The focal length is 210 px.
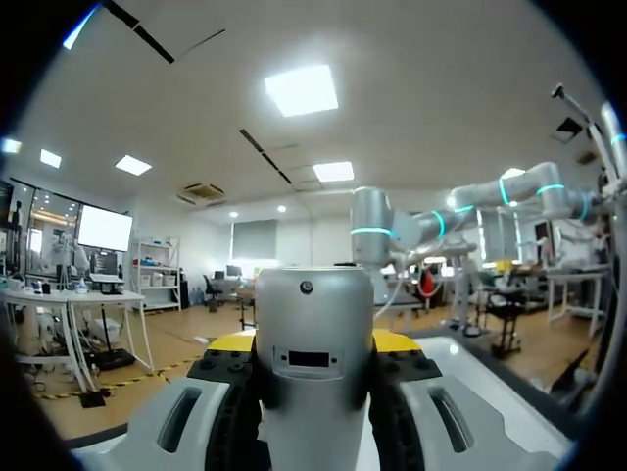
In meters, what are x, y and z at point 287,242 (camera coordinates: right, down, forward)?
(-0.821, 0.009, 5.520)

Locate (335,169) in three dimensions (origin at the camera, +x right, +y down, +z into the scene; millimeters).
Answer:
(284, -1204, 3265)

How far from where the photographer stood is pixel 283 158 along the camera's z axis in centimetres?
291.7

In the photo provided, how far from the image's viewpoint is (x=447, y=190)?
3840mm

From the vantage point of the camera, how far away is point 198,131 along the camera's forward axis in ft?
6.579

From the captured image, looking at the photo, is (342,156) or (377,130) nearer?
(377,130)

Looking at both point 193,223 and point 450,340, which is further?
point 193,223

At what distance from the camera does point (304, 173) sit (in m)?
3.424

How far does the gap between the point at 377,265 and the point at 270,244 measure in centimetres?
530.9

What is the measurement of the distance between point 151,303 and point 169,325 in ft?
4.446

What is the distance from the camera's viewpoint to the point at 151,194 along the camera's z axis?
3537mm

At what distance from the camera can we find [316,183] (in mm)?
3891

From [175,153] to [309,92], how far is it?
2.150 m

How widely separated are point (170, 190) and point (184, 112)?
8.427 ft

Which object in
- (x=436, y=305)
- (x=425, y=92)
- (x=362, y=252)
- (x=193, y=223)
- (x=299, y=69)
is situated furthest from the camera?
(x=193, y=223)

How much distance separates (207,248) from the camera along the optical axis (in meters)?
5.324

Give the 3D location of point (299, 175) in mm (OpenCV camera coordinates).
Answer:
(-330, -1172, 3477)

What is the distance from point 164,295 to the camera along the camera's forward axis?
3.733 meters

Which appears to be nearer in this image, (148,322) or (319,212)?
(148,322)

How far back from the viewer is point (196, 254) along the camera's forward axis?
16.240 ft

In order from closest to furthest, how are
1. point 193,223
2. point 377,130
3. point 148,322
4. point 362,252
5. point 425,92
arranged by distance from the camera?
point 362,252
point 425,92
point 377,130
point 148,322
point 193,223

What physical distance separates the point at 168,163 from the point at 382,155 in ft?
11.168

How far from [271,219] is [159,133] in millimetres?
4028
